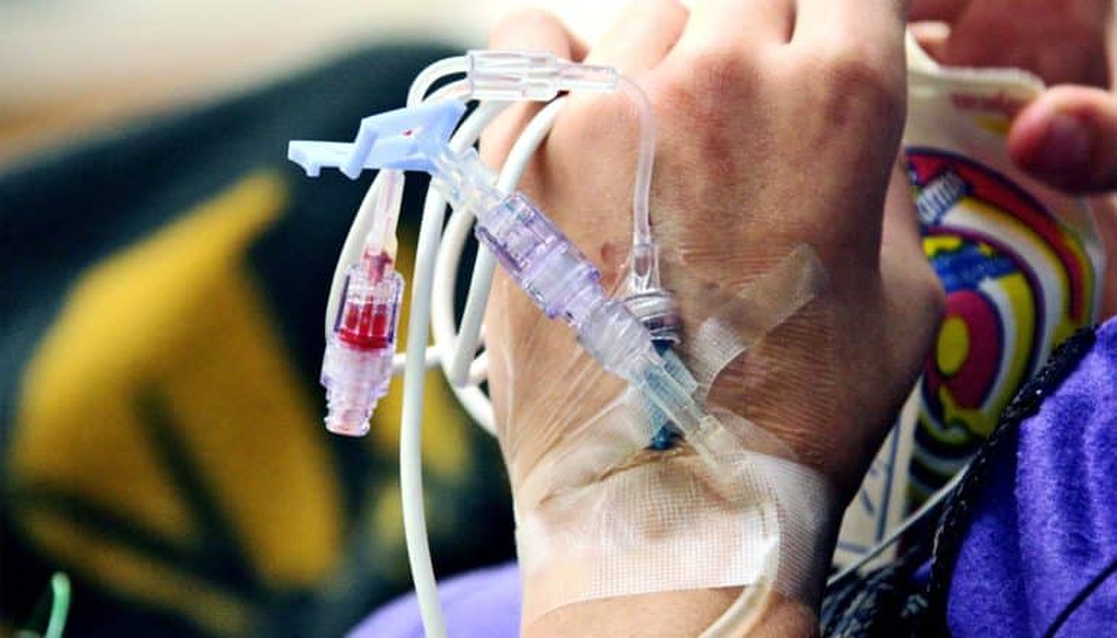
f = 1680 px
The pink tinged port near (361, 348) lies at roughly 12 in from the camera.
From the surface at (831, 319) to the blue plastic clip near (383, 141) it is 4 in.
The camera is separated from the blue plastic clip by 12 in.
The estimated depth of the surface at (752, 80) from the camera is 13 in.
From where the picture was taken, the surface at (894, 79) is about 13 in away.
